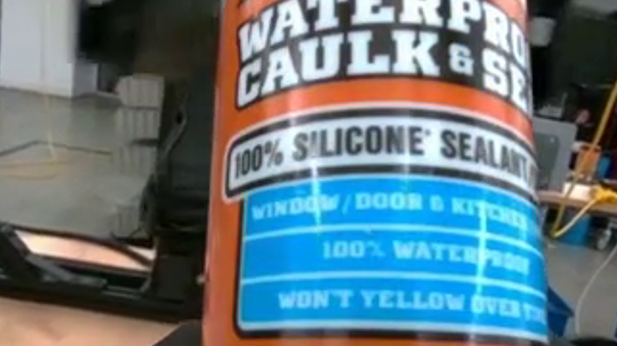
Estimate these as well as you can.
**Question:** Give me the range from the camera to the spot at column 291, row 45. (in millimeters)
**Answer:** About 81 mm from the camera.

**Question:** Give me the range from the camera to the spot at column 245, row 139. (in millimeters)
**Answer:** About 82 mm from the camera.

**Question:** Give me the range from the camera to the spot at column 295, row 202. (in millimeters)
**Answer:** About 74 mm from the camera.

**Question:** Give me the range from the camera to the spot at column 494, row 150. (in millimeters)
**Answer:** About 78 mm from the camera.

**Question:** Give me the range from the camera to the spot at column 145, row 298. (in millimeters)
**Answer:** About 564 mm from the camera.

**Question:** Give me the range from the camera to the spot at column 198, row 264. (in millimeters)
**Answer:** About 571 mm from the camera.

